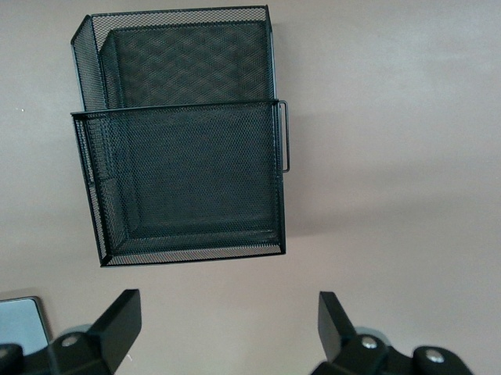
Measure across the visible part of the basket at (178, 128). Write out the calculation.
True size ~ 25.5 cm
Opposite edges: (77, 141), (281, 130)
Size in pixels = sqrt((281 - 77)**2 + (141 - 130)**2) = 204 px
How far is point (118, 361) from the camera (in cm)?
12.6
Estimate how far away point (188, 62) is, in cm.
48.6
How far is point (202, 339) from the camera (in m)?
0.598
